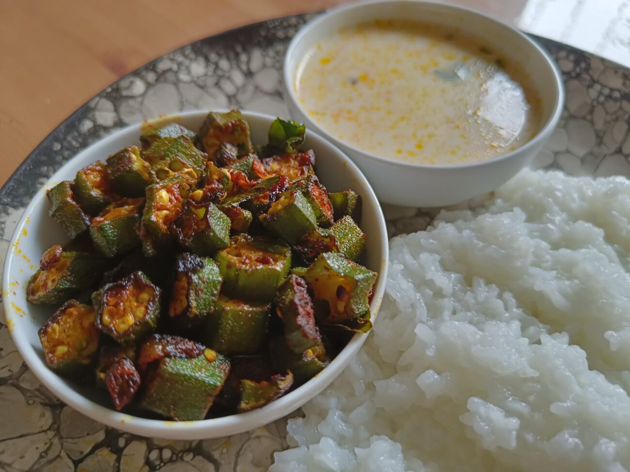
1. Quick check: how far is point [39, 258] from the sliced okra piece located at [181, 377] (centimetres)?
Around 6.6 centimetres
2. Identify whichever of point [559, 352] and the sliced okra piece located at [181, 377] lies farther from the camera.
Point [559, 352]
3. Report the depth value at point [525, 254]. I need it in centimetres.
Around 27.8 centimetres
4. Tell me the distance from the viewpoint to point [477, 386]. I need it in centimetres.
Around 24.9 centimetres
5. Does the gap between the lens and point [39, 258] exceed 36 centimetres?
No
